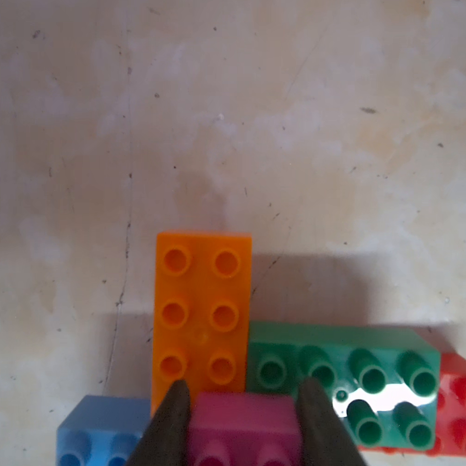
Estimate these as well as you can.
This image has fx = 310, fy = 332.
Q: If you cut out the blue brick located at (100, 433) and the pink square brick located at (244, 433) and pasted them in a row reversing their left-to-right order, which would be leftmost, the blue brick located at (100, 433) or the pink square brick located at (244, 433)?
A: the pink square brick
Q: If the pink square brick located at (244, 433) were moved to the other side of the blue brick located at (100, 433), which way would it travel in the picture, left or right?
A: left
